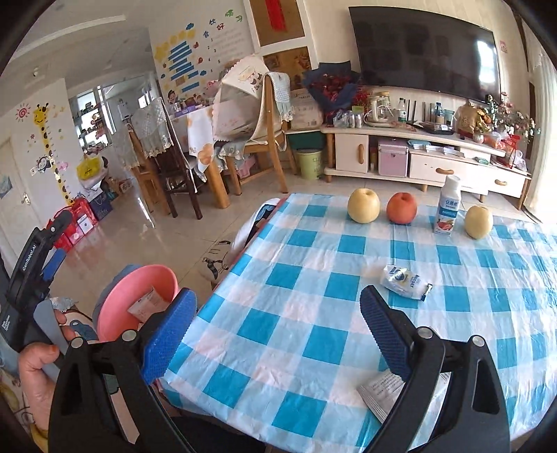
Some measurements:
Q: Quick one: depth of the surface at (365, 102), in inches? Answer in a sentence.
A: The surface at (365, 102) sits 51.8 inches from the camera.
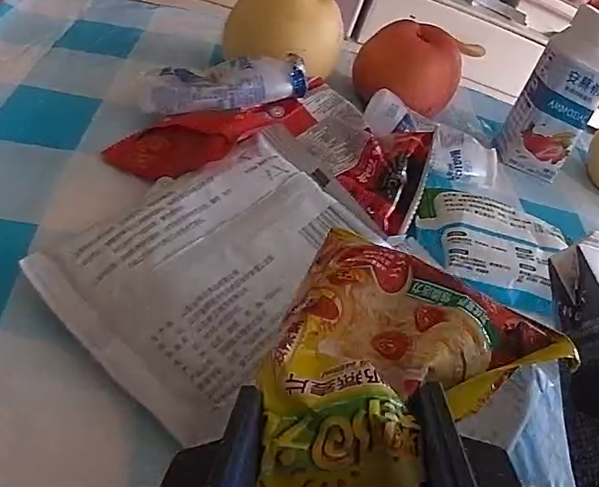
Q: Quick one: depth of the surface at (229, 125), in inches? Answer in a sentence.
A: The surface at (229, 125) sits 9.8 inches from the camera.
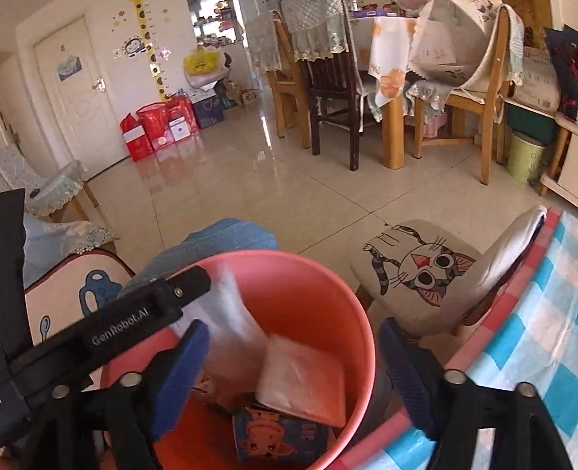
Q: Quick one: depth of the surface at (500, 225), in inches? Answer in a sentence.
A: The surface at (500, 225) sits 34.7 inches from the camera.
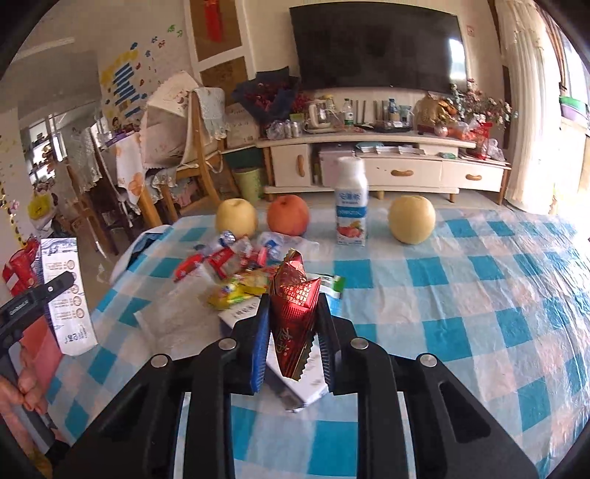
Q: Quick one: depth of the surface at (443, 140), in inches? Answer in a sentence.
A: The surface at (443, 140) sits 42.9 inches from the camera.
